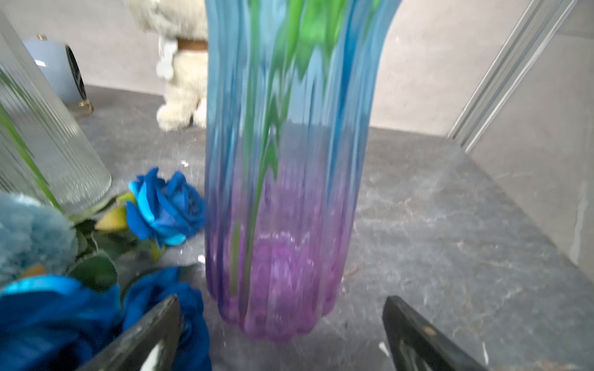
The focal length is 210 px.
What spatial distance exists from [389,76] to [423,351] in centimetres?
45.5

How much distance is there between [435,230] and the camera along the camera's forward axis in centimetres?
24.2

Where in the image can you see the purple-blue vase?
(283, 193)

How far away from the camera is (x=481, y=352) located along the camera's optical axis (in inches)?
6.12

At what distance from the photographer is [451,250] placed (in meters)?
0.222

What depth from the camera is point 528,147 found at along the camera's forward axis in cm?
33.6

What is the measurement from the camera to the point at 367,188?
0.937 feet

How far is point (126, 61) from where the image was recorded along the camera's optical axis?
1.475ft

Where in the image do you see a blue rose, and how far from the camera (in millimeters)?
[163, 205], 164 millimeters

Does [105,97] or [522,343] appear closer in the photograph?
[522,343]

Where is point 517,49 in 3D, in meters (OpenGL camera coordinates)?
(0.393, 0.215, -0.352)

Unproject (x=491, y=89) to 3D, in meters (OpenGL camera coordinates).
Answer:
(0.386, 0.168, -0.389)

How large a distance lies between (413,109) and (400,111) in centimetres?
2.5

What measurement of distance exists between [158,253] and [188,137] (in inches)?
8.36

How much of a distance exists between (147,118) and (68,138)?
193mm

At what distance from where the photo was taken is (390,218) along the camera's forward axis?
0.249 m

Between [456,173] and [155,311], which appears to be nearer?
[155,311]

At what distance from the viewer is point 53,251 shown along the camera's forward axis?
15.3 centimetres

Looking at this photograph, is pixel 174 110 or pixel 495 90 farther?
pixel 495 90
